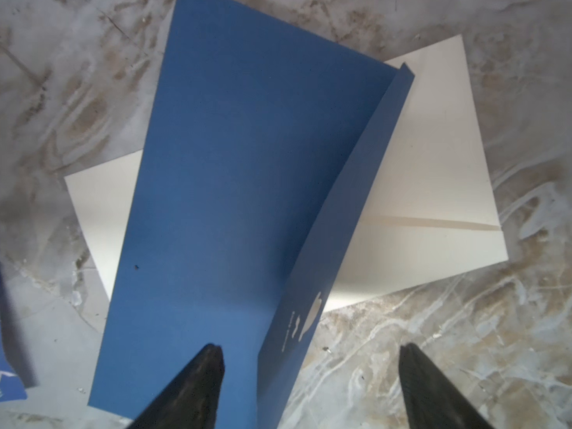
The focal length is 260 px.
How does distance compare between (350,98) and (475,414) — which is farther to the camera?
(350,98)

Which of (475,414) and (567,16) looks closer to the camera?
(475,414)

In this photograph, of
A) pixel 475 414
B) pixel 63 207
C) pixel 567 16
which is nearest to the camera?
pixel 475 414

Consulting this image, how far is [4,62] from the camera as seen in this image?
0.15 m

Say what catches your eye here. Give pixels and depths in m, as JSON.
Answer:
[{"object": "envelope", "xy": [235, 178], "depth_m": 0.135}, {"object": "cream sheet", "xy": [428, 178], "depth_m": 0.129}, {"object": "small pale emblem", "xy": [310, 315], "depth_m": 0.123}]

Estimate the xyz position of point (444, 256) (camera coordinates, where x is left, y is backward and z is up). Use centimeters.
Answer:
(-8.5, -13.2, -2.1)

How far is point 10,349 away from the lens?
18.1cm

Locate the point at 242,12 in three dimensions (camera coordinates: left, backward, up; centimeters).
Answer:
(1.9, -11.8, 8.5)

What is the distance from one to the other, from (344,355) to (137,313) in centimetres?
11.8

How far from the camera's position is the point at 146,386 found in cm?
16.1

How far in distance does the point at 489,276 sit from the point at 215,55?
17.5cm

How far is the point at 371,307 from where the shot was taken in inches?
5.67

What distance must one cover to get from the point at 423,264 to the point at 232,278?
0.10m

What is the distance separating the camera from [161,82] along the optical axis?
0.13 metres

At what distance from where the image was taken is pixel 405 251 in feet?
0.44

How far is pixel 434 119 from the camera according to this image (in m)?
0.12

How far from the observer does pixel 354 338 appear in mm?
148

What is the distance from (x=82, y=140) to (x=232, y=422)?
0.562 ft
